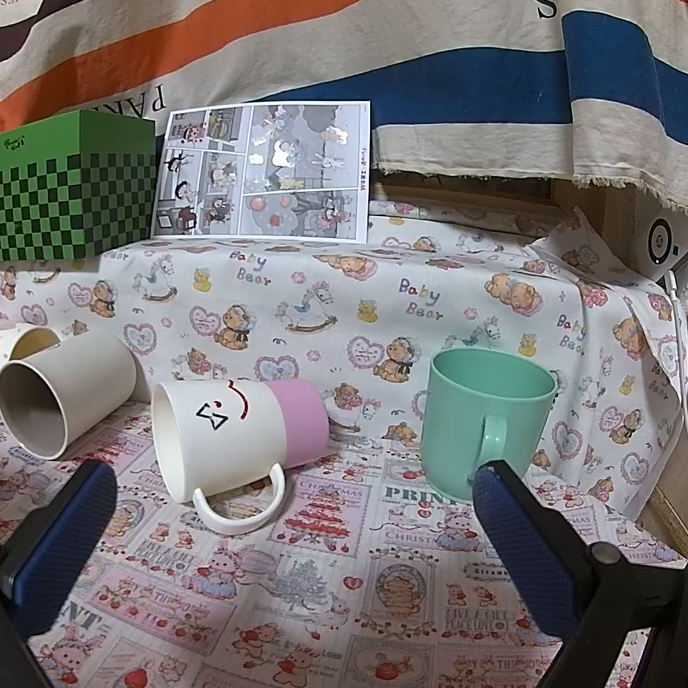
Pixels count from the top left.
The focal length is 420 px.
Input: Getting the white-and-pink face cup at (221, 433) to the teal cup at (488, 402) means moving it which way on screen, right or left?
Output: Right
Input: Can you confirm whether the white-and-pink face cup at (221, 433) is wider than 200mm? (Y/N)
Output: N
